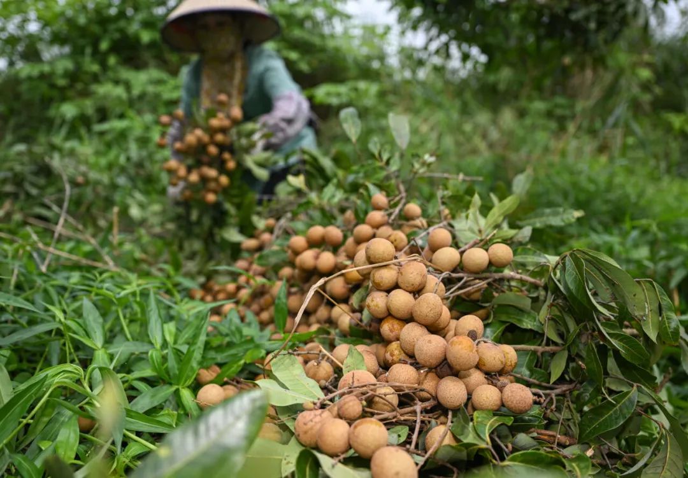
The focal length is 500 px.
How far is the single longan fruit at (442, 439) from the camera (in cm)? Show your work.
Edge pixels: (425, 446), (454, 437)
Real span: about 3.4 cm
Span in the image = sqrt((454 - 425)^2 + (446 - 437)^2) = 30 px
Depth = focal length * real span / span in the image = 500 * 3.4 / 30 = 56.7 cm
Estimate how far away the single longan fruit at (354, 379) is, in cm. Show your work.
Edge pixels: (337, 385), (376, 378)
Real span: about 4.6 cm
Span in the image = sqrt((376 - 337)^2 + (385 - 378)^2) = 40 px
Depth = focal length * real span / span in the image = 500 * 4.6 / 40 = 57.5 cm
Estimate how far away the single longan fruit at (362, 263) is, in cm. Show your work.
Edge pixels: (357, 251), (366, 277)
Real span: about 4.0 cm
Span in the image = sqrt((366 - 357)^2 + (277 - 251)^2) = 28 px
Depth = focal length * real span / span in the image = 500 * 4.0 / 28 = 71.4 cm
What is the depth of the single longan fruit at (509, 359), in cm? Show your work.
Edge pixels: (505, 344), (508, 374)
Real span: about 3.7 cm
Span in the image = sqrt((508 - 505)^2 + (374 - 344)^2) = 30 px
Depth = focal length * real span / span in the image = 500 * 3.7 / 30 = 61.7 cm
